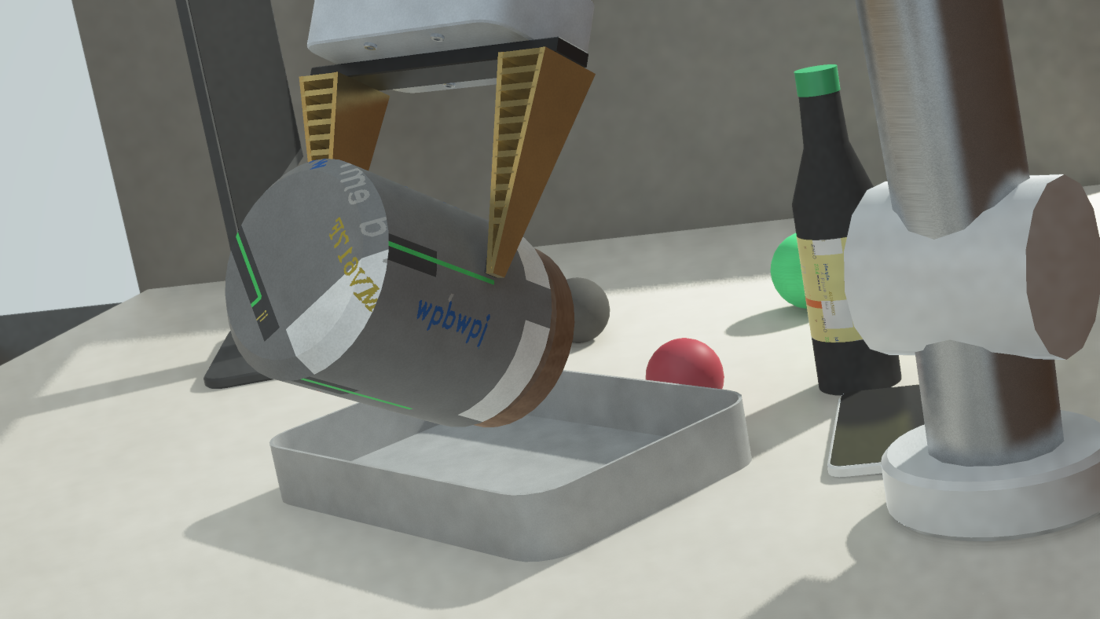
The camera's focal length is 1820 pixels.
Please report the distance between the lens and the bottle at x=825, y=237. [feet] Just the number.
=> 4.2
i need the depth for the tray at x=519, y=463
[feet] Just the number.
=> 4.2
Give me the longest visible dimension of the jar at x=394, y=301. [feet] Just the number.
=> 0.4
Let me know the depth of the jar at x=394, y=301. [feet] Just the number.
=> 2.0
